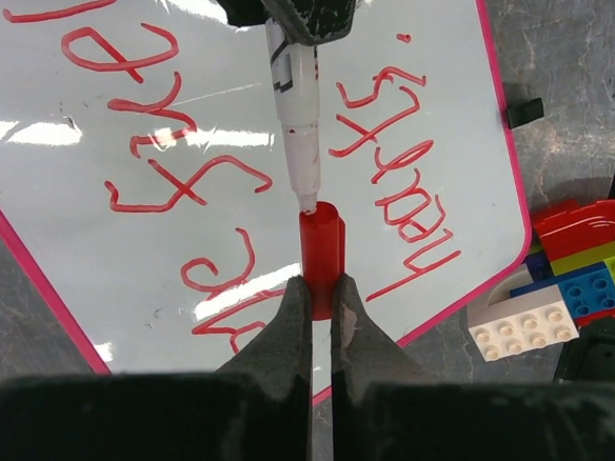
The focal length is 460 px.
Query: Of the surface at (384, 359) and the red cap at (320, 246), which sits deeper in the scene?
Result: The red cap at (320, 246).
Query: Give me the depth of the surface at (275, 139). In cm, please.
Result: ~23.3 centimeters.
Query: How far off is the surface at (455, 361) from whoever took this picture? In cm, please.
Result: ~41.9 centimeters.
Query: Can you tell how far the surface at (177, 12) is from the camera? In cm, please.
Result: ~20.3 centimeters.
Query: Which is further into the scene, the surface at (384, 267) or the surface at (152, 132)?
Result: The surface at (384, 267).
Query: How far from the camera would you say the surface at (437, 271) is? In cm, please.
Result: ~29.3 centimeters.
